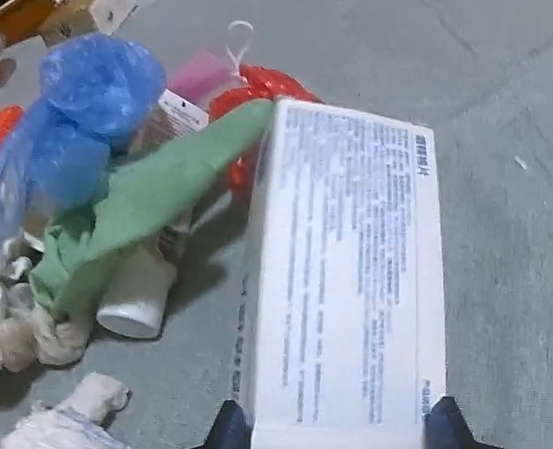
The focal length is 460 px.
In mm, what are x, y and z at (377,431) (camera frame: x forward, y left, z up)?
(102, -24, -50)

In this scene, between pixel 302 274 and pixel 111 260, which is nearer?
pixel 302 274

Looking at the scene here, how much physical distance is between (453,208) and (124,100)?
148 millimetres

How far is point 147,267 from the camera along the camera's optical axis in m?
0.190

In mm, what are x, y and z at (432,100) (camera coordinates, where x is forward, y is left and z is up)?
(254, -89, 75)

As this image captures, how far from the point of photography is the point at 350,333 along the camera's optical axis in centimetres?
11.0

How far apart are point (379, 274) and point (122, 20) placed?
1.930 feet

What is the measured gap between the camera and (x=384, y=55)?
0.304 m

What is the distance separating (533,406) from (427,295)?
0.059m

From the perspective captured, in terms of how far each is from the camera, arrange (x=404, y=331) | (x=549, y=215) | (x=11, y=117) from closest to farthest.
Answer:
1. (x=404, y=331)
2. (x=549, y=215)
3. (x=11, y=117)

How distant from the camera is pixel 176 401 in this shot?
0.537ft

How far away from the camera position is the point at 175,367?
0.572ft

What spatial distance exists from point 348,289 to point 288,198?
0.030 meters

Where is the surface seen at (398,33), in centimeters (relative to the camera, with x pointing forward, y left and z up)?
(32.7, -8.9, 15.1)

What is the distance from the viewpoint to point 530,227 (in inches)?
6.86

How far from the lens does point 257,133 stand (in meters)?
0.177

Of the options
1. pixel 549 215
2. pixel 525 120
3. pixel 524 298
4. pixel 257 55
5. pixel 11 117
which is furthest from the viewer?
pixel 257 55

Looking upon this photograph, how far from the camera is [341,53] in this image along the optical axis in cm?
32.1

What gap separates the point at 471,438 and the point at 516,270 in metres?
0.096

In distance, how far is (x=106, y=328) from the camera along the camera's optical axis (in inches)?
7.34

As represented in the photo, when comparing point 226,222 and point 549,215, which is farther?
point 226,222

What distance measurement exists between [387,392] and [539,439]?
0.062m
